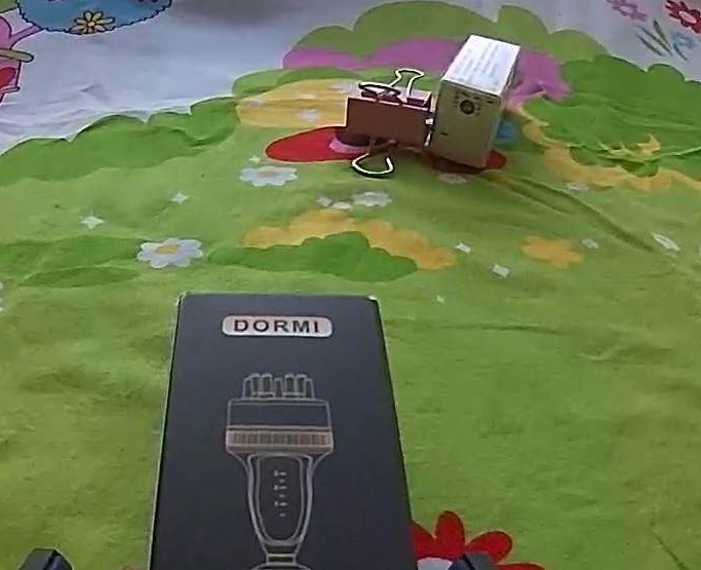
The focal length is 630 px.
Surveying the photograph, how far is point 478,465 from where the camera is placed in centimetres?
14.2

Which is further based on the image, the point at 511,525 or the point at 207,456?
the point at 511,525

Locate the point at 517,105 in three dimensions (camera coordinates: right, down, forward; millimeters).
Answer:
(84, -90, 300)

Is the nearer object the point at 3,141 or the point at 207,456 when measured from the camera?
the point at 207,456

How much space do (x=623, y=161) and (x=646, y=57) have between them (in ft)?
0.441

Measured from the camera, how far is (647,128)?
0.296 m

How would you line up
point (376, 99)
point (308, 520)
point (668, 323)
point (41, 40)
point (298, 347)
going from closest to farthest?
point (308, 520), point (298, 347), point (668, 323), point (376, 99), point (41, 40)

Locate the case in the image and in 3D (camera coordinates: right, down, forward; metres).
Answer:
(284, 537), at (-0.009, 0.037, 0.088)

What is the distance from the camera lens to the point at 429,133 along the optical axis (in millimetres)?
244

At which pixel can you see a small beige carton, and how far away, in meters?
[473,103], 0.230 meters

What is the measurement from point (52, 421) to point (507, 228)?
0.518 ft

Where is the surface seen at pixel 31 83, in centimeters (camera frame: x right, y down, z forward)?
(-15.8, -11.0, 28.6)

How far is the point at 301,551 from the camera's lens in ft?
0.284

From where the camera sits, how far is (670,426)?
156mm

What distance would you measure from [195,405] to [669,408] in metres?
0.132

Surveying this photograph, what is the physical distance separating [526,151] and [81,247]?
0.183 metres

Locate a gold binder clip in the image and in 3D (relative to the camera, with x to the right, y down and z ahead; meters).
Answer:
(386, 123), at (0.015, -0.064, 0.245)

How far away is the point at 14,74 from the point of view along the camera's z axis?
0.289 metres

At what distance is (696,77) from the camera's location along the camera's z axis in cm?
34.6

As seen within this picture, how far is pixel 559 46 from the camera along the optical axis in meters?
0.339
